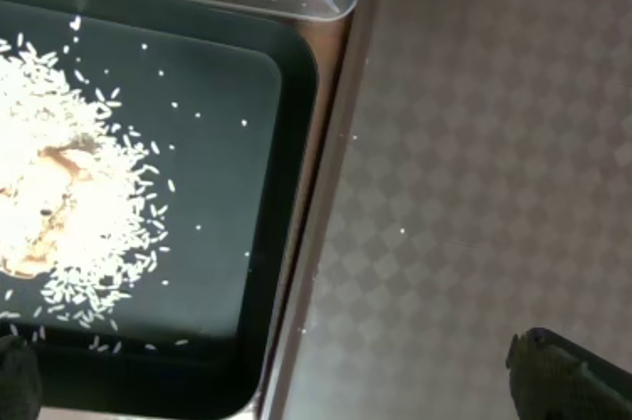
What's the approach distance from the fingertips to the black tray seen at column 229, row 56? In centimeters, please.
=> Roughly 20.0cm.
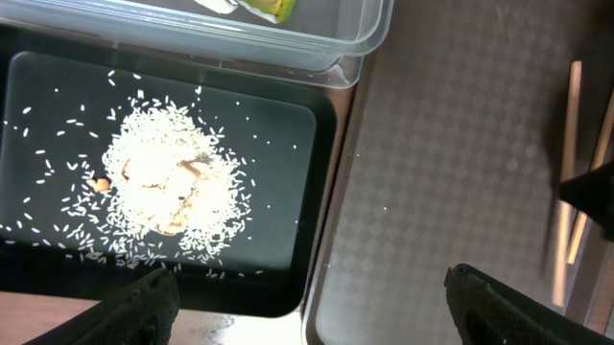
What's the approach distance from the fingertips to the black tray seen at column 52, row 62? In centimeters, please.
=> Roughly 18.8cm.
